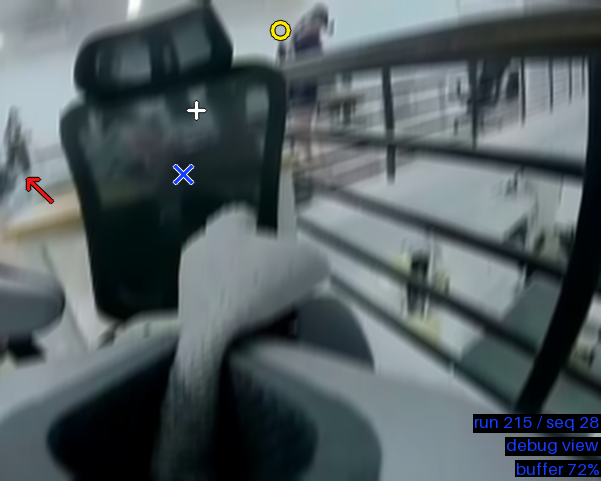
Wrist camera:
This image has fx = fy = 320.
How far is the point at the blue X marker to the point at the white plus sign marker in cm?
13.6 centimetres
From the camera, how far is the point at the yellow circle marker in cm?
467.7 centimetres
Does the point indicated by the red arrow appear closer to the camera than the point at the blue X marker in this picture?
no
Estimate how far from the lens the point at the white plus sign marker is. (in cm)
56.4 centimetres
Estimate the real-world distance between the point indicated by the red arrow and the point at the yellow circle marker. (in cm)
518.2 centimetres
